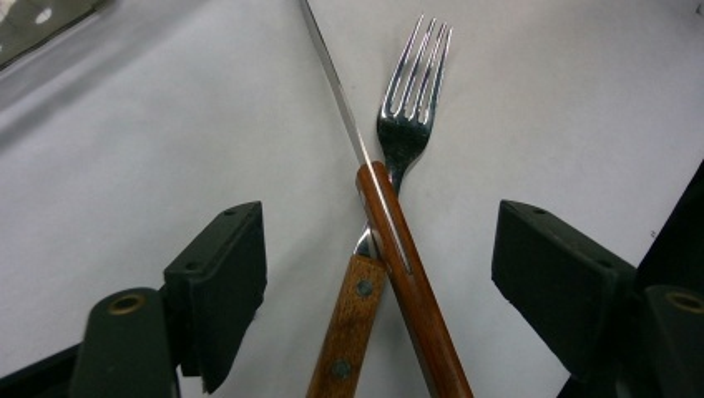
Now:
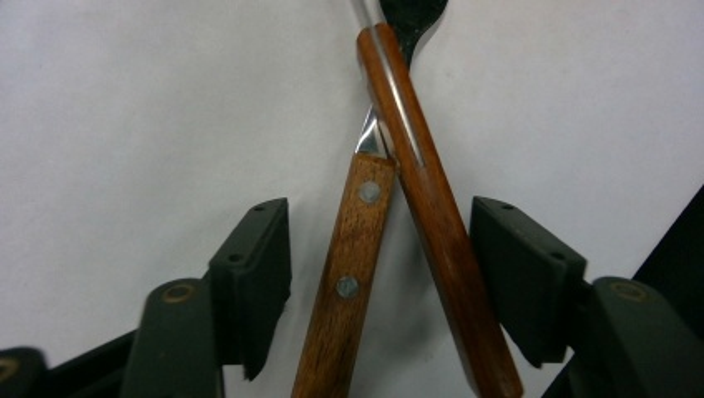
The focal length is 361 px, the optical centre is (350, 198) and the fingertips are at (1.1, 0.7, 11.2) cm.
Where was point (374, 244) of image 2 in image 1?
[365, 332]
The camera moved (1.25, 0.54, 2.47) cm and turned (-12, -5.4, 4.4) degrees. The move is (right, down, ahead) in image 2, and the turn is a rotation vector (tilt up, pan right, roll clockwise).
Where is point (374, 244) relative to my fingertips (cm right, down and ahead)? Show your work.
Match in image 1: (365, 332)
Lens distortion: small
Corrected for the turn = (365, 332) rotated by (12, 5.4, -4.4) degrees = (405, 249)
Parallax in x = 405 - 374 = 31 px
Pixels from centre = 405 - 350 = 55 px
Depth = (focal length * move right - pixels from centre * move ahead) / parallax = (361 * 1.25 - 55 * 2.47) / 31 = (451.25 - 135.85) / 31 = 315.4 / 31 = 10.2 cm
Right of the camera = (x - centre x) * depth / focal length = (374 - 350) * 10.2 / 361 = 0.7 cm
Down from the camera = (y - centre y) * depth / focal length = (244 - 198) * 10.2 / 361 = 1.3 cm
From the fingertips = (right, down, depth) - fingertips = (0.7, 1.3, 10.2) - (1.1, 0.7, 11.2) = (-0.4, 0.6, -1.0) cm
Between the fingers? yes
